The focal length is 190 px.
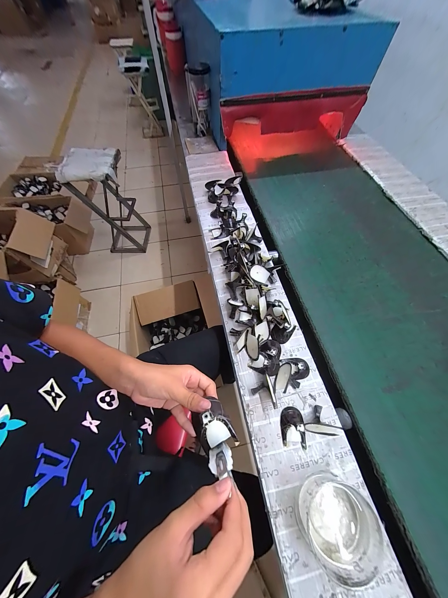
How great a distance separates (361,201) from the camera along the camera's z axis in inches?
31.88

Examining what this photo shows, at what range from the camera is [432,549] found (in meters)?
0.35

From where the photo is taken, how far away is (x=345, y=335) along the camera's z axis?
53.7cm

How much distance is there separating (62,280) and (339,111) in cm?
175.9

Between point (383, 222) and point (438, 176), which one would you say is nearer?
point (383, 222)

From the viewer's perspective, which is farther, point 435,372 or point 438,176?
point 438,176

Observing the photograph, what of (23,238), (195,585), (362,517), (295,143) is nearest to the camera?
(195,585)

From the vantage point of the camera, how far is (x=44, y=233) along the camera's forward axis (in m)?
1.20

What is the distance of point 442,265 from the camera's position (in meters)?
0.66

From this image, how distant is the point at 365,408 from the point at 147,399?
49.2 cm

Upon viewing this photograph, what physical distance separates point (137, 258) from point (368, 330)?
166.7 centimetres

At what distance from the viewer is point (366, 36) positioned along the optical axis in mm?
812

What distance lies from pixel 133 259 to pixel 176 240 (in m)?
0.41

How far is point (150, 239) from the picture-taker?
175.2 centimetres

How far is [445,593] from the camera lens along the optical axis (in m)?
0.33

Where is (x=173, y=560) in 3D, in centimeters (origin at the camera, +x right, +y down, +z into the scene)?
(-4.2, 21.8, 16.3)

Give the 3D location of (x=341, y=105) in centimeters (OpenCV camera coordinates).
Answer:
(52.8, -86.9, 87.8)

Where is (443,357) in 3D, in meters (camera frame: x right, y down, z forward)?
(0.576, 0.154, 0.512)

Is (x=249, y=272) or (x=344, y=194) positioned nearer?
(x=249, y=272)

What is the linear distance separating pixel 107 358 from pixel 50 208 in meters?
2.01

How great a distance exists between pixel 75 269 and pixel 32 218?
518 millimetres

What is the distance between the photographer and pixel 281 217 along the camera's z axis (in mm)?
734

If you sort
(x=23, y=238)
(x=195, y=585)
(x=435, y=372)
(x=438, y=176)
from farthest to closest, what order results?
(x=438, y=176), (x=23, y=238), (x=435, y=372), (x=195, y=585)
